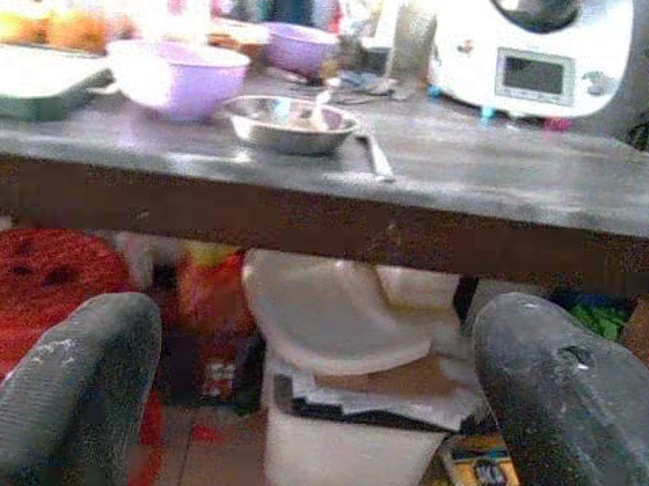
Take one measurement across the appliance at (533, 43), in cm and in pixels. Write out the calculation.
Actual size ≈ 29.1 cm
Opposite edges: (434, 43), (629, 43)
Size in pixels = 629 − 434 = 195 px
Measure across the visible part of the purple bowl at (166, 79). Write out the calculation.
Actual size ≈ 12.4 cm
Opposite edges: (114, 74), (240, 88)
Size in pixels = √((240 − 114)² + (88 − 74)²) = 127 px
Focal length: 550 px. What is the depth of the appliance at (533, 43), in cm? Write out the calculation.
Distance from the camera = focal length × actual size ÷ size in pixels = 550 × 29.1 ÷ 195 = 82.1 cm
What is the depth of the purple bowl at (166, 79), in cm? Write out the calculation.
Distance from the camera = focal length × actual size ÷ size in pixels = 550 × 12.4 ÷ 127 = 53.7 cm
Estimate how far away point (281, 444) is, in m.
0.971
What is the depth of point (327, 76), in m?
0.862
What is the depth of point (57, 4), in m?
0.892
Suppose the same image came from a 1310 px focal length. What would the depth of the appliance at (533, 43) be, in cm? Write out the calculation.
Distance from the camera = focal length × actual size ÷ size in pixels = 1310 × 29.1 ÷ 195 = 195.5 cm
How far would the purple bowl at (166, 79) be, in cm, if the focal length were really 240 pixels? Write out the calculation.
Distance from the camera = focal length × actual size ÷ size in pixels = 240 × 12.4 ÷ 127 = 23.4 cm
